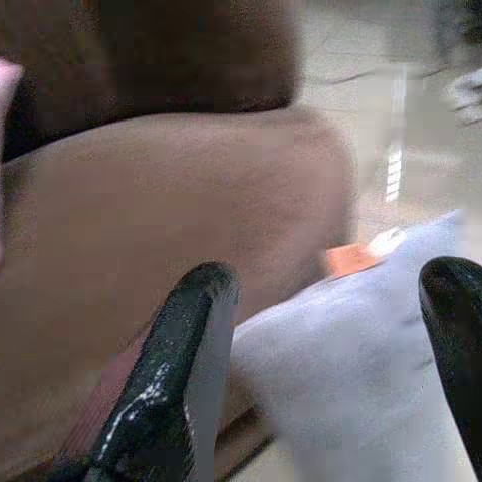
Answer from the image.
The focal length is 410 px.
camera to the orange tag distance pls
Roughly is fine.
16 inches
